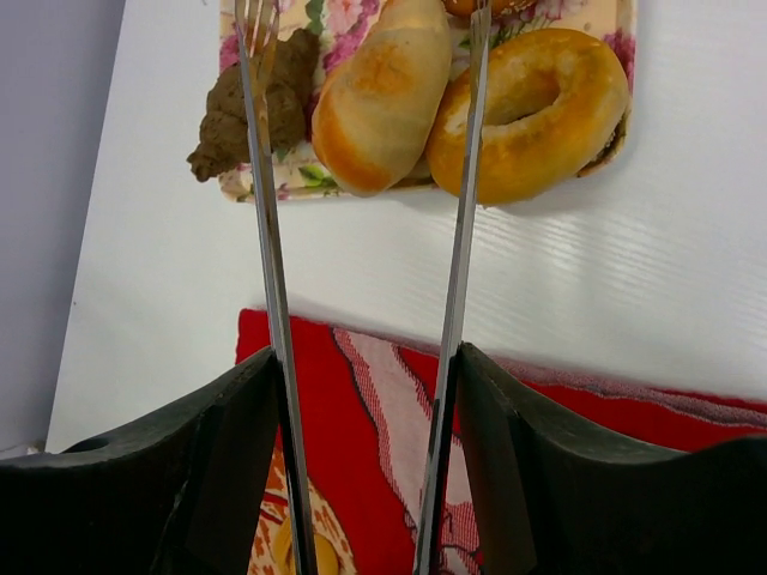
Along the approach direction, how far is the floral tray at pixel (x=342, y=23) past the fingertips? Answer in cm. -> 26.0
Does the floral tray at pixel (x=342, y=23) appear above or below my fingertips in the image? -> above
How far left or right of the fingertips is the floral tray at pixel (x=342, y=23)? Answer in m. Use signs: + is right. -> -0.023
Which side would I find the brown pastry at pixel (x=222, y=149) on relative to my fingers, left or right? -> left
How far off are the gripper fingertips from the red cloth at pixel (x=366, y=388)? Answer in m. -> 0.166
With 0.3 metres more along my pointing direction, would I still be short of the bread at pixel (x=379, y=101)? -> no
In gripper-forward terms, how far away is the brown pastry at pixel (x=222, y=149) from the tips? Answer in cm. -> 18.0
